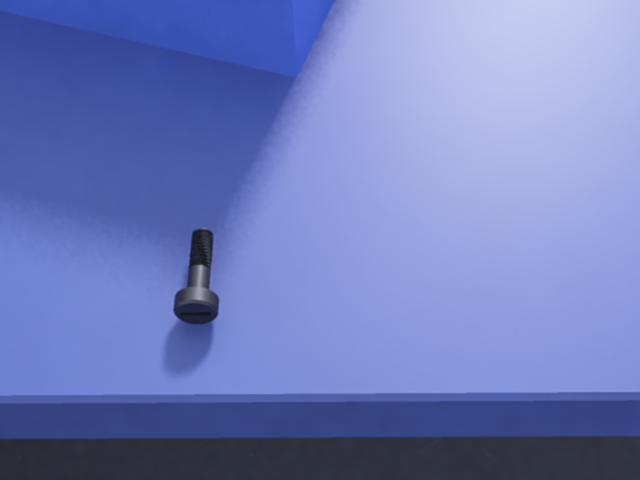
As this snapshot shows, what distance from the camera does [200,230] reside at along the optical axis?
37.1 centimetres

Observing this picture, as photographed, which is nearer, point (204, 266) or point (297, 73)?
point (204, 266)

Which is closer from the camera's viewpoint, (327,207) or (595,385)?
(595,385)

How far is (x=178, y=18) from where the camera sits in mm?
426

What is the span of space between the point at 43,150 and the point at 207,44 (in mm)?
80

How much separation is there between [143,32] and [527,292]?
0.194m

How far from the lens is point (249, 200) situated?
1.288ft

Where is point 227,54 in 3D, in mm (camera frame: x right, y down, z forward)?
(-38, -76, 433)

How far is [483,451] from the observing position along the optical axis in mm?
1224

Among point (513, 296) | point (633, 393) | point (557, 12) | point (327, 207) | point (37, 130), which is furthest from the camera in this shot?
point (557, 12)

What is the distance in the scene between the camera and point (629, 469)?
1.206 meters

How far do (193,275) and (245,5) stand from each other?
11.5 centimetres

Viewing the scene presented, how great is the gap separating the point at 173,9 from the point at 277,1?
4.8 centimetres

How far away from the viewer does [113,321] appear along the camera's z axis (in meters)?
0.362

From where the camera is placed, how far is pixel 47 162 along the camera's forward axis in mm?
406

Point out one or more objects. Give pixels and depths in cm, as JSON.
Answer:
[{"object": "bolt", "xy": [198, 292], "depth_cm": 35.0}]

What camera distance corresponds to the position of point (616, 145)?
1.326ft

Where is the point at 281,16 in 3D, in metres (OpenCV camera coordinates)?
(-0.015, -0.086, 0.406)
